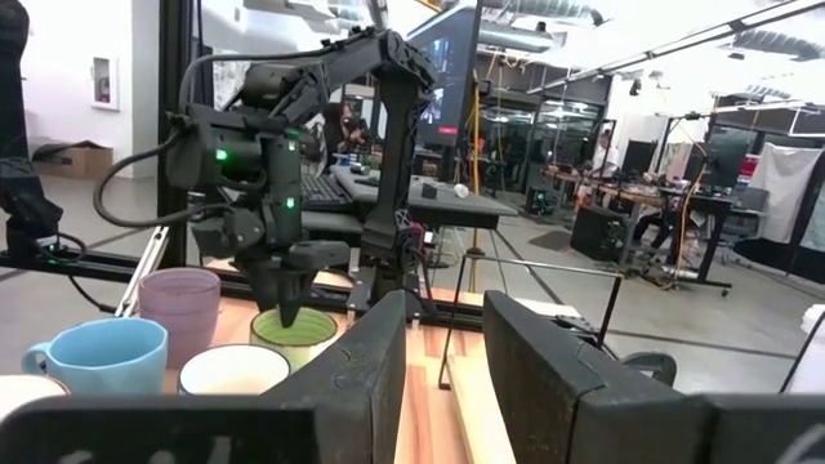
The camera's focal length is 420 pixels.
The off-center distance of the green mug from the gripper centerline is 4.6 in left.
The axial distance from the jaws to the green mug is 9.8 in.
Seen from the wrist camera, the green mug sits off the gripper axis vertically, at 7.3 in down.
